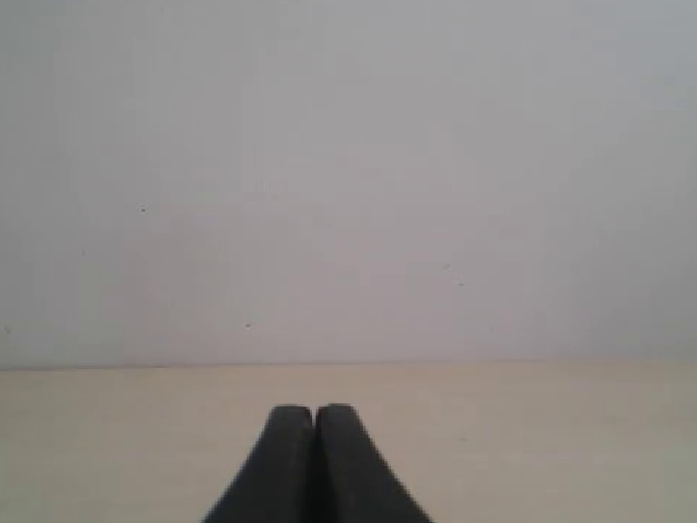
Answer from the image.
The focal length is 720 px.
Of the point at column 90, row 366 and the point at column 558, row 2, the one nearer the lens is the point at column 558, row 2.
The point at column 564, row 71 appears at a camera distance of 65 centimetres.
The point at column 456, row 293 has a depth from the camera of 71 centimetres.
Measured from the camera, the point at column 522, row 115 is 66 centimetres away.
